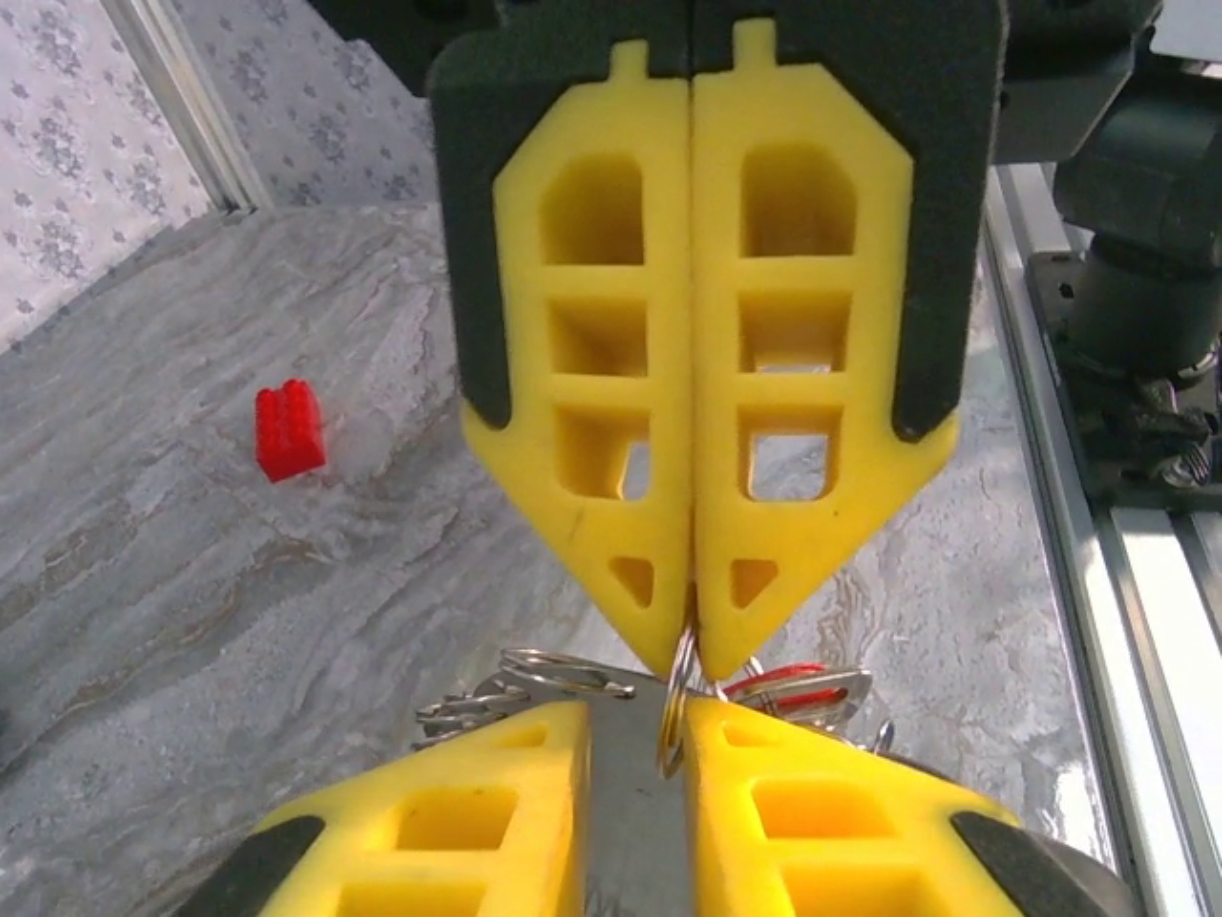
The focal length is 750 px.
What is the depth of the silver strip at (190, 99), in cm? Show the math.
True span: about 5.2 cm
Edges: (165, 114), (212, 88)
Span in the image = sqrt((212 - 165)^2 + (114 - 88)^2) = 54 px
Depth = focal length * true span / span in the image = 750 * 5.2 / 54 = 72.2 cm
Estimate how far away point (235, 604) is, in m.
0.36
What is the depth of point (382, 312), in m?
0.54
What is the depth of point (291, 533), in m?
0.39
